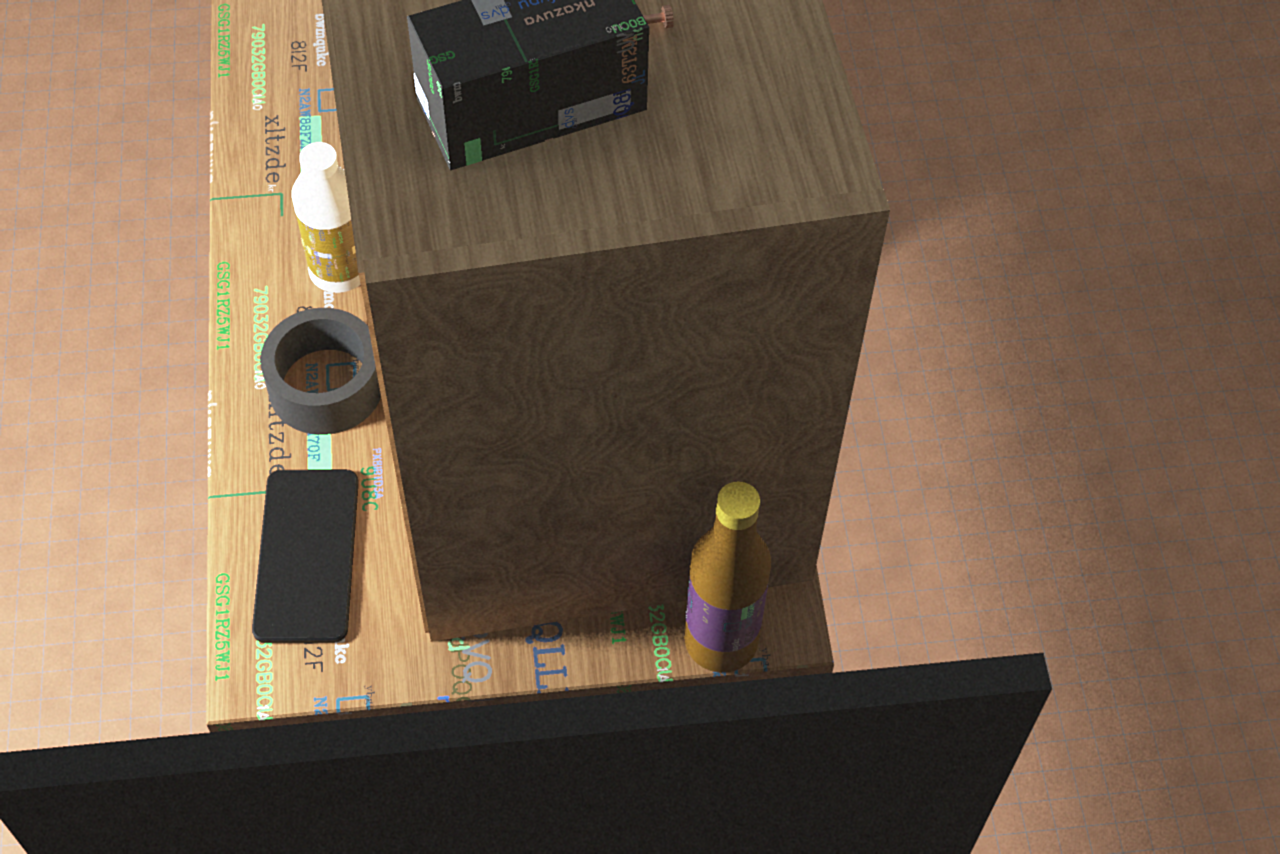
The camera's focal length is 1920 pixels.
| depth of the phone at (306, 556) | 158 centimetres |
| closer to viewer the bottle at (325, 220) vs the box at (525, 71) | the box |
| farther of the spot at pixel (688, 564) and the spot at pixel (1004, 309) | the spot at pixel (1004, 309) |
| true distance the spot at pixel (1086, 617) to the phone at (306, 556) | 132 centimetres |
| the spot at pixel (1086, 617) depth value | 256 centimetres |
